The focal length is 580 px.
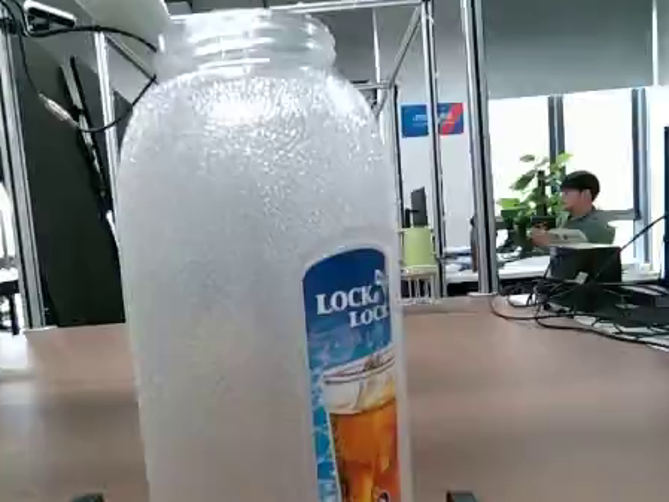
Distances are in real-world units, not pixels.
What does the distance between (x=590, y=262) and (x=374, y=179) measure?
1.126 meters

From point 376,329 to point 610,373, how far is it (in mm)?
588

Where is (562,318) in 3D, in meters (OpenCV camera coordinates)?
(0.417, 0.124, 1.063)

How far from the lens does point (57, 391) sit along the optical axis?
74.7cm

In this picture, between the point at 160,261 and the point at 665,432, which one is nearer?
the point at 160,261

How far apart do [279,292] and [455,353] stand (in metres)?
0.708

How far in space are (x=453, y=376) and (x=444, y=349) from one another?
15.7cm

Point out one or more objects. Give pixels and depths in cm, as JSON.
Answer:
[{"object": "bottle", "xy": [267, 309], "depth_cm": 15.2}]

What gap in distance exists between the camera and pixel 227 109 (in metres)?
0.155

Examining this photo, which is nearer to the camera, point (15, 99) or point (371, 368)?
point (371, 368)

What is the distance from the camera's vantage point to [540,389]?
612mm

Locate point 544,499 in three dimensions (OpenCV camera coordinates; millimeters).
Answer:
(134, 159, 361)

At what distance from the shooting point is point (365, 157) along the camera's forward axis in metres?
0.168

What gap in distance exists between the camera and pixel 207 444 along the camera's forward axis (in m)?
0.155

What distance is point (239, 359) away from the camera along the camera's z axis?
0.152 metres

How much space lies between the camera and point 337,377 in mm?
157

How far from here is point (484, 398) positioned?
593 millimetres

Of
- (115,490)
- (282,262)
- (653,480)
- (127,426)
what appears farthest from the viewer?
(127,426)
